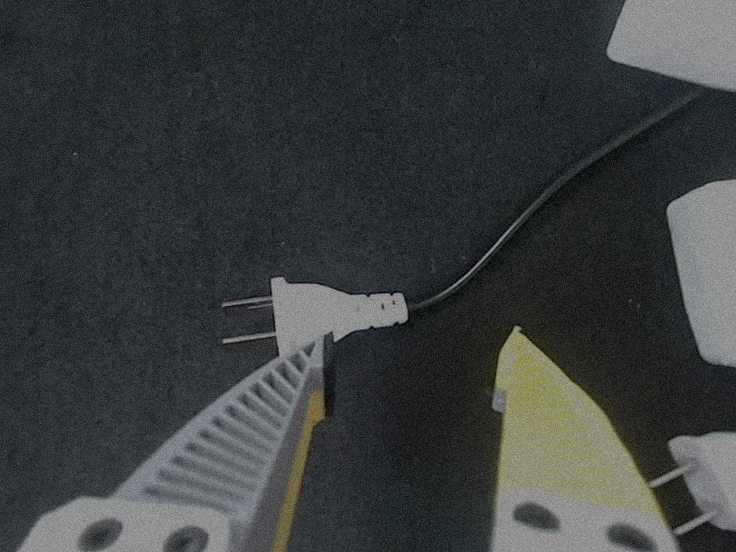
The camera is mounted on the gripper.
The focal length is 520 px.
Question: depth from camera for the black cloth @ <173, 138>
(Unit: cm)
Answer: It's 17.0 centimeters away.

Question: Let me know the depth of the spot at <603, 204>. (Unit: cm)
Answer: 16.0 centimeters, roughly.

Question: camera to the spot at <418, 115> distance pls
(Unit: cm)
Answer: About 16.7 centimeters.

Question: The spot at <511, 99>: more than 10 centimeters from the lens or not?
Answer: Yes.

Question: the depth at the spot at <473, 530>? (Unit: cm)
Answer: Roughly 15.0 centimeters.

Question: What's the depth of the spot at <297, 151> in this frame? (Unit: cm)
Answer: That's 16.8 centimeters.

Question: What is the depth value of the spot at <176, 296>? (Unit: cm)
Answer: 16.4 centimeters, roughly.

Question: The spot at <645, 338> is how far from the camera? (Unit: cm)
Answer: The camera is 15.4 centimeters from the spot at <645, 338>.

